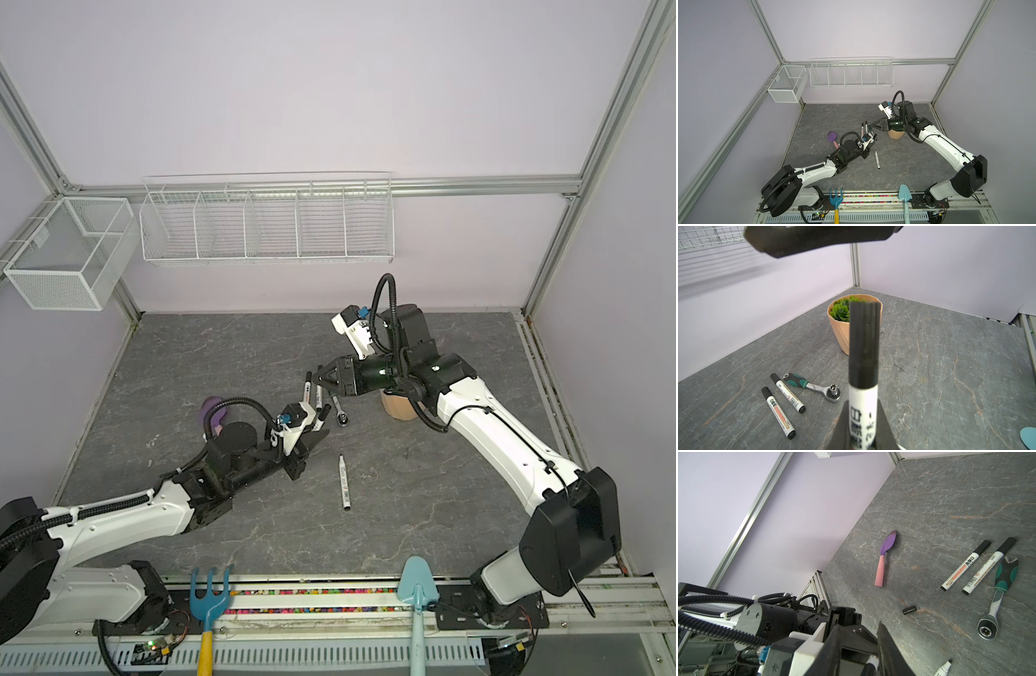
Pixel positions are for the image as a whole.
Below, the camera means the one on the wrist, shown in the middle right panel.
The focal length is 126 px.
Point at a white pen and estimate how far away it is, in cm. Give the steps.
Pixel: (863, 419)
Edges: (849, 375), (877, 376)
Size in pixels = √((877 - 849)² + (376 - 375)²) = 28 px
Real size ≈ 1.2 cm
Distance from the camera = focal length × real size / size in pixels = 126 × 1.2 / 28 = 5.4 cm
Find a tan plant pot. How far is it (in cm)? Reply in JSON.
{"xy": [842, 334], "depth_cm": 29.3}
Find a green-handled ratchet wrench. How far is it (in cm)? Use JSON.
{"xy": [811, 386], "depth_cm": 28.9}
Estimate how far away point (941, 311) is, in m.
0.50
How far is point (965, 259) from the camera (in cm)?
43.8
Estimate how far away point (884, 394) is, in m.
0.27
